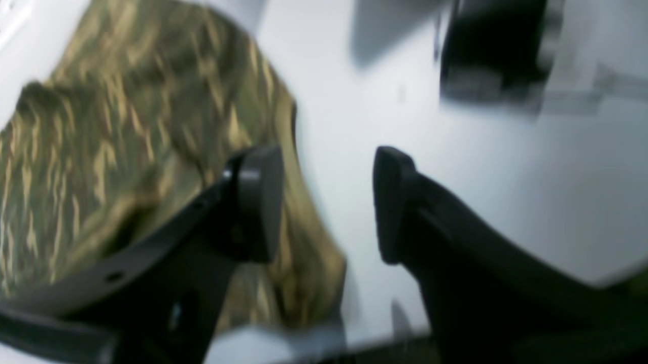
Operator: In terms of depth, which comes first from the camera: the spot at pixel (x=430, y=147) or the spot at pixel (x=69, y=211)?
Robot: The spot at pixel (x=430, y=147).
Operator: Where in the image can you see the blurred dark block?
Robot: (x=493, y=50)
Operator: Tell me if the spot at pixel (x=602, y=210) is beyond 10 centimeters from the camera.
Robot: Yes.
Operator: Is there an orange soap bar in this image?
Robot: No.
